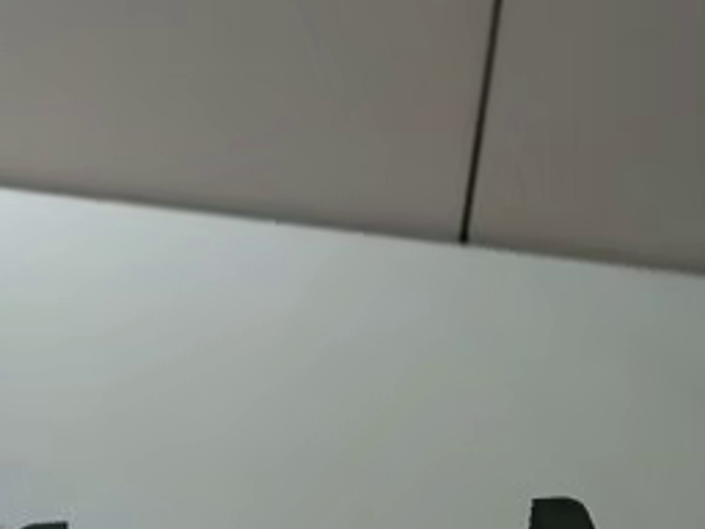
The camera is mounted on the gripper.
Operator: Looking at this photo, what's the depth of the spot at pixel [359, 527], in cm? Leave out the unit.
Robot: 40.7
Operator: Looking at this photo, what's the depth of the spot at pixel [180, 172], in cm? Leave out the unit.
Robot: 59.2
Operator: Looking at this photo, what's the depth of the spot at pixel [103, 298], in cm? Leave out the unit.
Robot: 51.3
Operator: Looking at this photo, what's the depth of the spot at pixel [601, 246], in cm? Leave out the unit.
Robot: 58.6
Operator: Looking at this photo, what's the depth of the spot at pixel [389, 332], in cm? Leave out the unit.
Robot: 50.8
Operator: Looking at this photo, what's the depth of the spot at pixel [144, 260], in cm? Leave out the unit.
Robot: 54.2
